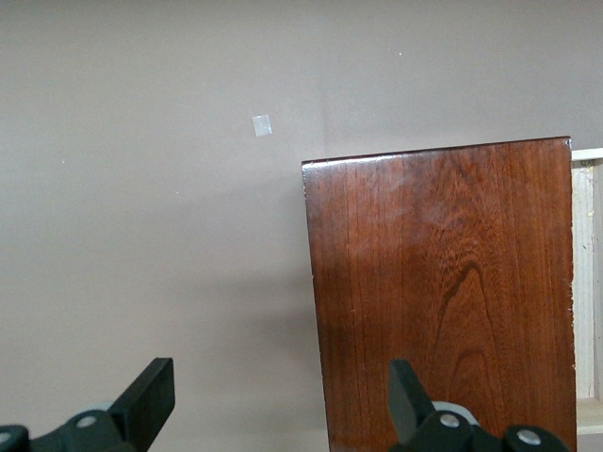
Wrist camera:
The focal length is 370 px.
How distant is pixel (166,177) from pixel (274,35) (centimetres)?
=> 26.7 centimetres.
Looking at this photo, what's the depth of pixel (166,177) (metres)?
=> 0.561 metres.
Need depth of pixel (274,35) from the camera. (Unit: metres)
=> 0.533 metres.
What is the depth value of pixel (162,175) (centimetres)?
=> 56.0 centimetres.
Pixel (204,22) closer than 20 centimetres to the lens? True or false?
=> False.
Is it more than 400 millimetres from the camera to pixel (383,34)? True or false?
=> True.
